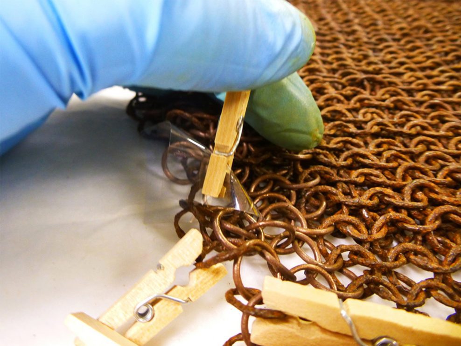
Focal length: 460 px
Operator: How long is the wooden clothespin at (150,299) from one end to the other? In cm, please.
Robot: 3.1 cm
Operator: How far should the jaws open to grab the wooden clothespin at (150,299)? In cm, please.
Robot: 1.0 cm
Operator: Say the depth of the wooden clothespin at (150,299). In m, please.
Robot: 0.088 m
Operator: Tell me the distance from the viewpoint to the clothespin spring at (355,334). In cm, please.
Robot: 8.0 cm
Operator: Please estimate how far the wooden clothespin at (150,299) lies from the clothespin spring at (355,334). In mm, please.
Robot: 38 mm
